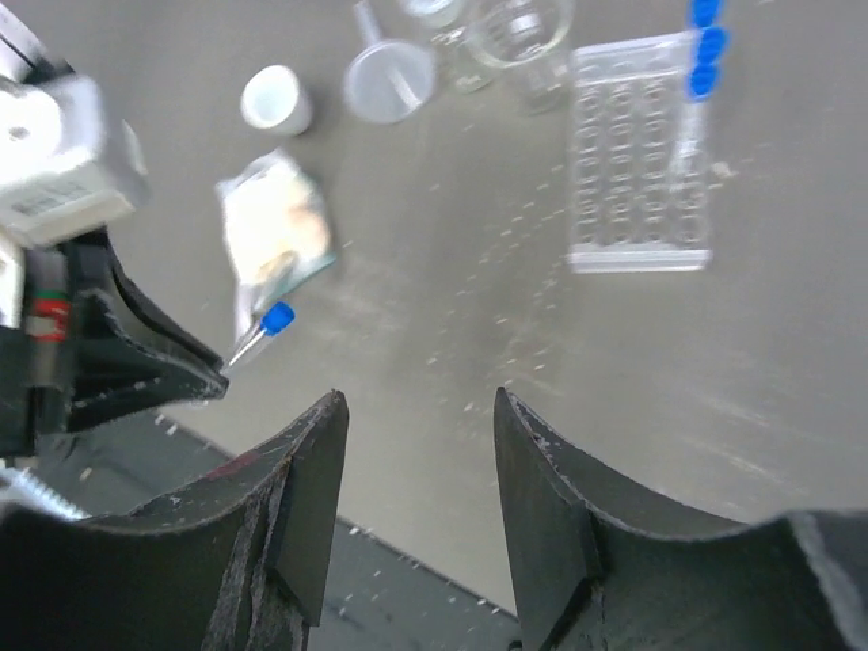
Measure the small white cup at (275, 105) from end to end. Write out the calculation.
Actual size: about 4.8 cm
Edge pixels: (275, 65), (275, 132)
Size in pixels = 132 - 65 = 67 px
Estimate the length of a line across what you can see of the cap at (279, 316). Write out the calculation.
Actual size: about 1.8 cm
Edge pixels: (264, 332), (289, 307)
Size in pixels = sqrt((289 - 264)^2 + (332 - 307)^2) = 35 px
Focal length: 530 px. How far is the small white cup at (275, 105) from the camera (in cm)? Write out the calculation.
Depth = focal length * actual size / size in pixels = 530 * 4.8 / 67 = 38.0 cm
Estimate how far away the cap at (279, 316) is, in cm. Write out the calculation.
Depth = focal length * actual size / size in pixels = 530 * 1.8 / 35 = 27.3 cm
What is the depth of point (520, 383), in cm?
35.3
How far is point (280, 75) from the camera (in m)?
0.389
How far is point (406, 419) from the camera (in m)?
0.379
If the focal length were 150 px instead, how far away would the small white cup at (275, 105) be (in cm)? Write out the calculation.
Depth = focal length * actual size / size in pixels = 150 * 4.8 / 67 = 10.7 cm
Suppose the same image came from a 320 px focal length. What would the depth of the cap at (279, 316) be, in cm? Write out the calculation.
Depth = focal length * actual size / size in pixels = 320 * 1.8 / 35 = 16.5 cm
